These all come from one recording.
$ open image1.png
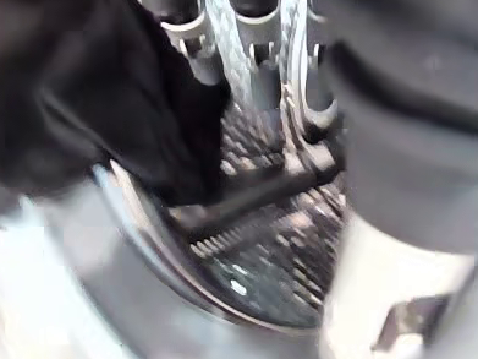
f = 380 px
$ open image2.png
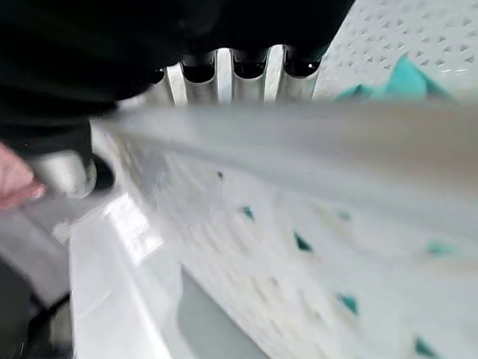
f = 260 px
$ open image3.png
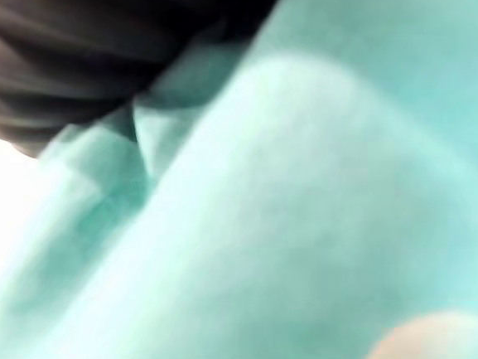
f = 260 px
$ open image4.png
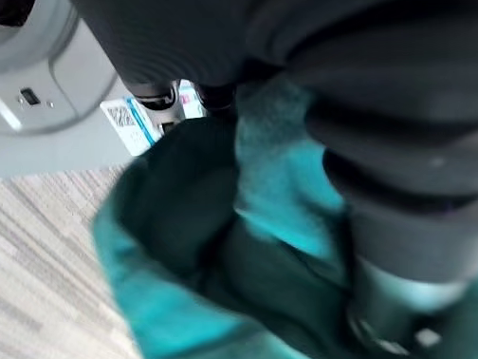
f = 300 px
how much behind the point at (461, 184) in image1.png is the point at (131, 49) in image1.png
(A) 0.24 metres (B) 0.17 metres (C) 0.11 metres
C
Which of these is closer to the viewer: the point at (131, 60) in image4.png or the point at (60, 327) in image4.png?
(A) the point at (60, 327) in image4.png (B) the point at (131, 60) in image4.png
B
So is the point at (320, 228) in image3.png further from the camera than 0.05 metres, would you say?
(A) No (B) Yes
B
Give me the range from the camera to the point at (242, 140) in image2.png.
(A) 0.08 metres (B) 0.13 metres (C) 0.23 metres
A
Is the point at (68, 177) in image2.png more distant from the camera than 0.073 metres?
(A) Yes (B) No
A
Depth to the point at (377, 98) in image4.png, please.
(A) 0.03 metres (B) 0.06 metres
B
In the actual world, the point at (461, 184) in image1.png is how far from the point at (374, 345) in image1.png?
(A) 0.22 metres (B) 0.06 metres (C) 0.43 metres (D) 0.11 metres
B
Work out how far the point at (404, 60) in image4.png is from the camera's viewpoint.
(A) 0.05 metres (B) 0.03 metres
A
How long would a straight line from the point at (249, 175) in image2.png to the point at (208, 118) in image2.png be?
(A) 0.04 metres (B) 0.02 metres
A
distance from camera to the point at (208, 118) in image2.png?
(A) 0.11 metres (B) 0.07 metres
A
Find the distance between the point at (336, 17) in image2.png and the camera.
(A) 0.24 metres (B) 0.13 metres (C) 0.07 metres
C
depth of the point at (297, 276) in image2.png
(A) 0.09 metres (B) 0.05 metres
A
